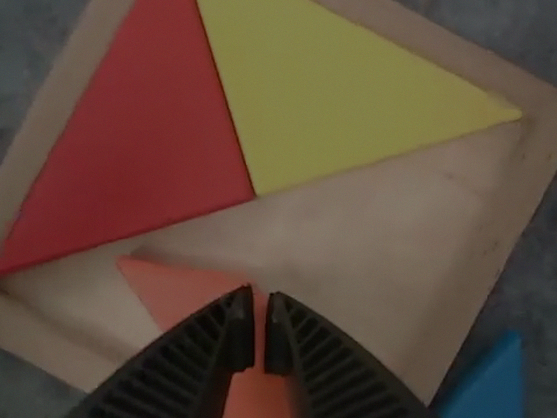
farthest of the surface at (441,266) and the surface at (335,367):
surface at (441,266)
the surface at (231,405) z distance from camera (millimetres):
133
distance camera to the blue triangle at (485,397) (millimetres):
130
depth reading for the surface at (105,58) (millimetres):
133
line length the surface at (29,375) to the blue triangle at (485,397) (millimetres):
117
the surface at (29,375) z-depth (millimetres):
139
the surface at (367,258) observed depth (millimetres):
135
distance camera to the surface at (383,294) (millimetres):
135
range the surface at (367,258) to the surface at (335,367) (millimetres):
44
